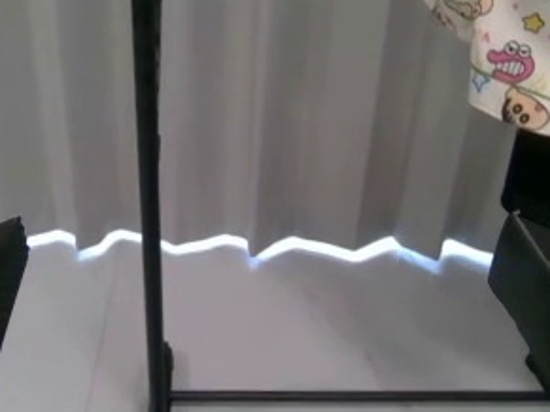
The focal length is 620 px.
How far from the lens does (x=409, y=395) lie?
1.097 m

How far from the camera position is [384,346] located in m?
1.234

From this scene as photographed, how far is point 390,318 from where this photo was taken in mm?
1317

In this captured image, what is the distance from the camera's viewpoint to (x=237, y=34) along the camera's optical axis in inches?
51.34

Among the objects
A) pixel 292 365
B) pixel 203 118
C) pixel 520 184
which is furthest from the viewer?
pixel 203 118

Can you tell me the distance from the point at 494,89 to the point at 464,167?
79.7 centimetres

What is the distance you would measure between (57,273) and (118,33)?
0.534 meters

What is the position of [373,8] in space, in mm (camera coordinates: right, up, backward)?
(197, 401, -1312)

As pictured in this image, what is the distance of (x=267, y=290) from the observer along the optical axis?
1358 mm

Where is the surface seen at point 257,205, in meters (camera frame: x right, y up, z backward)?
(-0.043, 0.000, -1.459)

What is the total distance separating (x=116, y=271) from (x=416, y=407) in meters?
0.697

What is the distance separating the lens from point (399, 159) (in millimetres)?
1502

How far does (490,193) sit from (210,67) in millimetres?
741

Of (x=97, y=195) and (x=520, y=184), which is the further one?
(x=97, y=195)

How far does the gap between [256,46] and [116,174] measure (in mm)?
431

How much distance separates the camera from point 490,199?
5.086ft

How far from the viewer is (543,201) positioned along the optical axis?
0.963 meters

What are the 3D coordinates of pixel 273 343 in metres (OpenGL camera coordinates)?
(-0.005, -0.274, -1.209)

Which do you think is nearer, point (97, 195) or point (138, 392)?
point (138, 392)

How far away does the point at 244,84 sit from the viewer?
1.357 metres

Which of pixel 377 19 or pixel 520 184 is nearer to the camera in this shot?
pixel 520 184

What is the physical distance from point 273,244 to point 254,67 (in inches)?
17.11

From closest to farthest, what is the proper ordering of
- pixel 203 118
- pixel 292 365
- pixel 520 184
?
pixel 520 184
pixel 292 365
pixel 203 118
